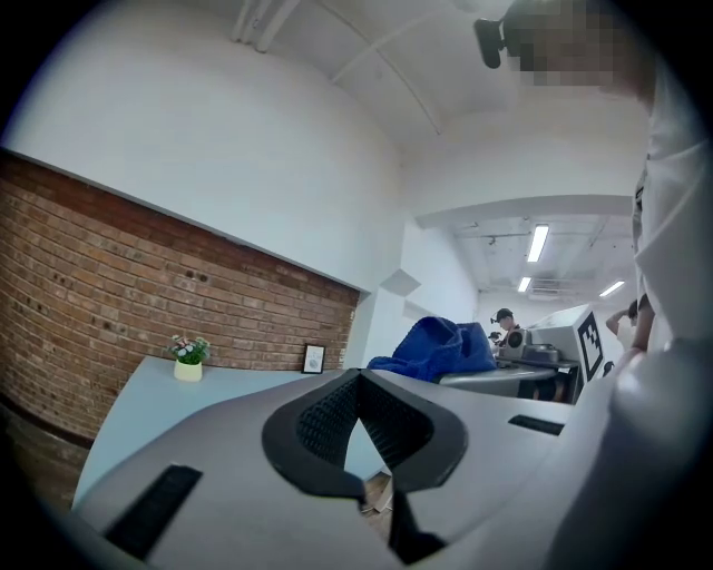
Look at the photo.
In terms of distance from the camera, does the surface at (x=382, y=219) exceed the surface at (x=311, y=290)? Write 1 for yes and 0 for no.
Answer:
1
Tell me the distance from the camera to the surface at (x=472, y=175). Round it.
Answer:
1.02 m
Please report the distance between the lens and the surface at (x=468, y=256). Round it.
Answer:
3.39 m
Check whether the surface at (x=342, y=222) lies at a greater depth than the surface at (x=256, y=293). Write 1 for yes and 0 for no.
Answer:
1
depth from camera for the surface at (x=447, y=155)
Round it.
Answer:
1.23 m
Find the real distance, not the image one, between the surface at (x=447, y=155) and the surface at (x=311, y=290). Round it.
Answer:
1.72 m
